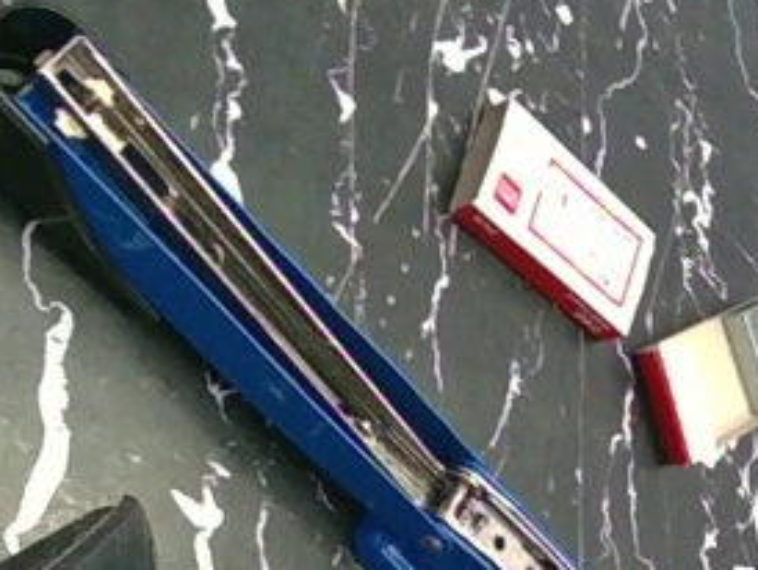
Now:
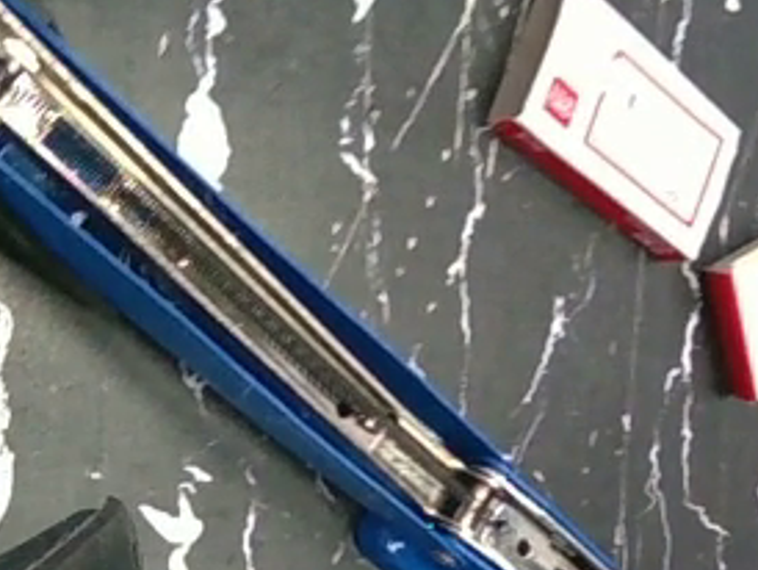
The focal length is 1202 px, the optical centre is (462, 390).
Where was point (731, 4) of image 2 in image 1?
[639, 142]
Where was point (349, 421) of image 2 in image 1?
[350, 420]
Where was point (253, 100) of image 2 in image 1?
[262, 172]
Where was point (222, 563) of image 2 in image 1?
[240, 549]
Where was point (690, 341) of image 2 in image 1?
[628, 413]
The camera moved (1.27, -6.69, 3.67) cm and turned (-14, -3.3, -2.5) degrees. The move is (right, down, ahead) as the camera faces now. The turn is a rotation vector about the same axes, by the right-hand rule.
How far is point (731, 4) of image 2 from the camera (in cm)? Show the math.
Same point in image 1: (639, 142)
Lens distortion: small
With the camera's turn undone = (639, 142) rotated by (14, 3.3, 2.5) degrees = (748, -181)
Shift in y = -181 - 4 = -185 px
Pixels from centre = -181 - 390 = -571 px
Depth = (focal length · move down - pixels from centre · move ahead) / shift = (1202 · (-6.69) - (-571) · 3.67) / (-185) = (-8041.38 - (-2095.57)) / (-185) = -5945.81 / (-185) = 32.1 cm
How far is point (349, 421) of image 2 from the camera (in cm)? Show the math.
Same point in image 1: (350, 420)
Lens distortion: small
With the camera's turn undone = (350, 420) rotated by (14, 3.3, 2.5) degrees = (423, 119)
Shift in y = 119 - 421 = -302 px
Pixels from centre = 119 - 390 = -271 px
Depth = (focal length · move down - pixels from centre · move ahead) / shift = (1202 · (-6.69) - (-271) · 3.67) / (-302) = (-8041.38 - (-994.57)) / (-302) = -7046.81 / (-302) = 23.3 cm
